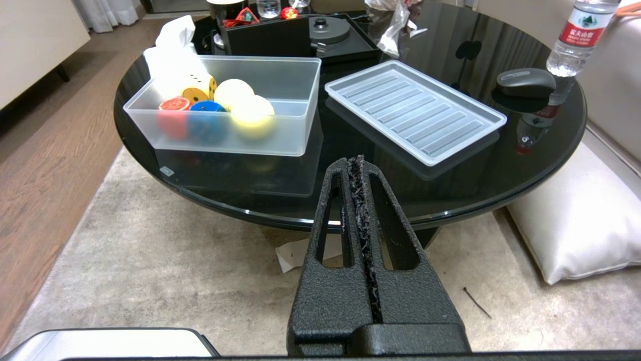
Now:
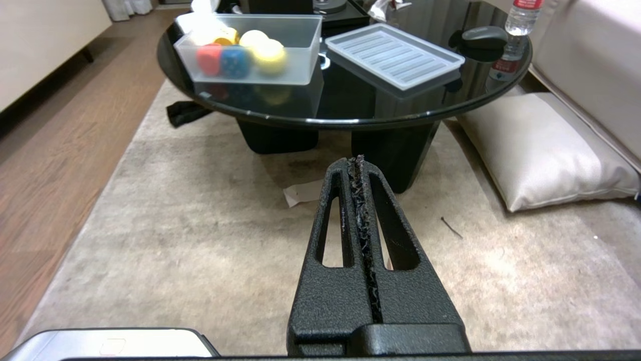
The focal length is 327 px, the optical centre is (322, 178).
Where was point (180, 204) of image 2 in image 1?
[154, 268]
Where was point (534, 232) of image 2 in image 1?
[577, 309]
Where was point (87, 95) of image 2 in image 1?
[58, 122]
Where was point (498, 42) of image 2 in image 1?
[544, 90]
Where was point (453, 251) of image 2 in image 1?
[481, 336]
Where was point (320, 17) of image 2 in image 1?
[320, 60]
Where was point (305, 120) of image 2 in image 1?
[297, 219]
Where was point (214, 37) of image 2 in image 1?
[183, 87]
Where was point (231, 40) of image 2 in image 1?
[205, 91]
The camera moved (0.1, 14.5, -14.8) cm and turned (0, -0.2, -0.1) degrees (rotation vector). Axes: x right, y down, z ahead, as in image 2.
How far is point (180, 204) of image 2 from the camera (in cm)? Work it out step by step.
In image 1: (154, 268)
Lens distortion: small
With the camera's turn undone = (154, 268) rotated by (0, 0.2, 0.1) degrees = (155, 268)
Disparity in y = 268 - 204 = 64 px
Pixels from centre = 268 - 178 = 90 px
Depth = (focal length * move down - pixels from centre * move ahead) / disparity = (327 * 14.5 - 90 * (-14.8)) / 64 = (4741.5 - (-1332)) / 64 = 6073.5 / 64 = 94.9 cm
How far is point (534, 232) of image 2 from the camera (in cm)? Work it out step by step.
In image 1: (577, 309)
Lens distortion: small
With the camera's turn undone = (577, 309) rotated by (0, 0.2, 0.1) degrees = (579, 310)
Disparity in y = 310 - 232 = 78 px
Pixels from centre = 310 - 178 = 132 px
Depth = (focal length * move down - pixels from centre * move ahead) / disparity = (327 * 14.5 - 132 * (-14.8)) / 78 = (4741.5 - (-1953.6)) / 78 = 6695.1 / 78 = 85.8 cm
